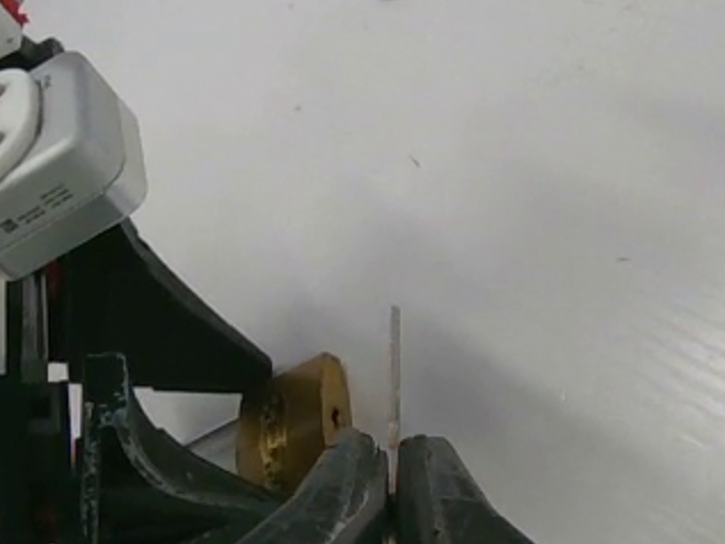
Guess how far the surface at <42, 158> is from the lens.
About 195 millimeters from the camera.
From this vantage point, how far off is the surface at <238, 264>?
It's roughly 406 millimeters from the lens.
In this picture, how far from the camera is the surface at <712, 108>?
The camera is 276 millimeters from the surface at <712, 108>.
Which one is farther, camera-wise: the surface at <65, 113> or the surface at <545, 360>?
The more distant is the surface at <545, 360>.
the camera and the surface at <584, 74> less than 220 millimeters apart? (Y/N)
N
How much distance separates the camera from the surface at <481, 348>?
The depth is 298 millimeters.
